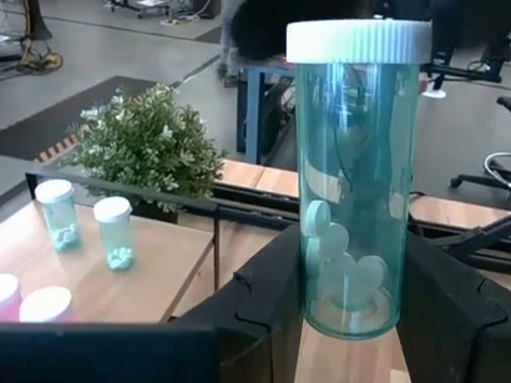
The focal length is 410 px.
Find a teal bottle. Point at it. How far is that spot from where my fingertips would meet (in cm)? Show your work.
Where the fingertips would meet: at (353, 246), depth ≈ 11.0 cm
Teal bottle: at (355, 185), depth ≈ 8.5 cm
Forward = object depth - fingertip depth = 8.5 - 11.0 = -2.5 cm
Right of the fingertips ≈ -0.2 cm
Down from the fingertips ≈ -1.7 cm
Straight-line distance = √(forward² + right² + down²) = √((-2.5)² + (-0.2)² + (-1.7)²) = 3.0 cm
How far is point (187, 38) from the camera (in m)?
4.853
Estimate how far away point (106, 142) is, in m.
0.477
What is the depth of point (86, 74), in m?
3.570
